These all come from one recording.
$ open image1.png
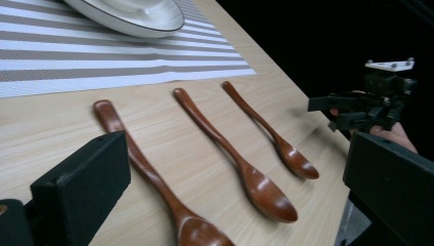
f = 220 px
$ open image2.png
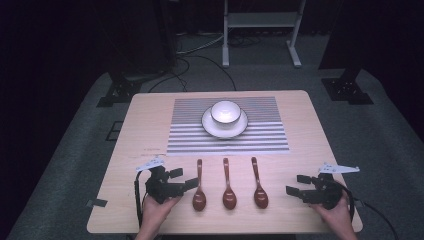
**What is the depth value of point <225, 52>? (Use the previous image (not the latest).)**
Roughly 42.4 cm

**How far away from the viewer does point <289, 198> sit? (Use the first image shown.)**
Roughly 25.4 cm

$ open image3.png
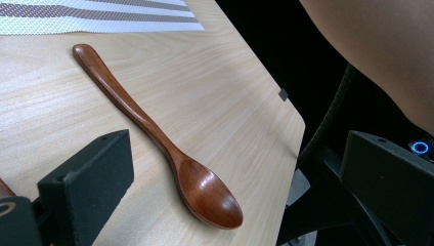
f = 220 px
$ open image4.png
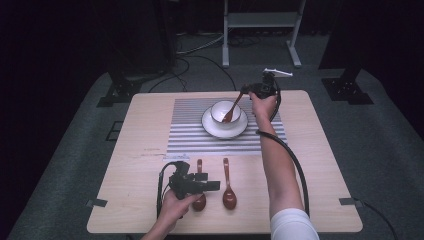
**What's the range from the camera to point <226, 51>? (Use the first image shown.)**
Roughly 43.1 cm

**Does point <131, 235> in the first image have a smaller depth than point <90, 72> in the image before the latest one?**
Yes

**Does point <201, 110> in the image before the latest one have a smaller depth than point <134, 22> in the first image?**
Yes

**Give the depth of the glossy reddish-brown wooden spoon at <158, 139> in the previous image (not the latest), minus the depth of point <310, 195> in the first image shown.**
-11.1 cm

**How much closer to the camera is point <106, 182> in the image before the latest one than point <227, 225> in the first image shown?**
11.1 cm

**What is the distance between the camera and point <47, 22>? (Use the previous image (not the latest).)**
Roughly 16.5 cm

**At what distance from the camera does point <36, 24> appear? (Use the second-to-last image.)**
Roughly 15.8 cm

